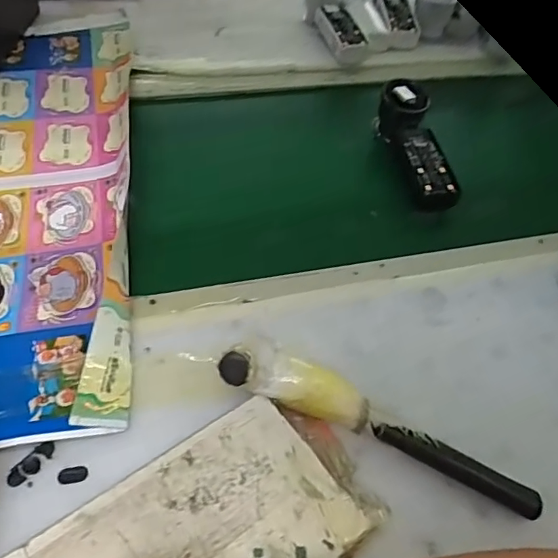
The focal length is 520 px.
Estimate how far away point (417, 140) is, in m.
0.527
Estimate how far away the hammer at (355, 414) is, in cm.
34.0
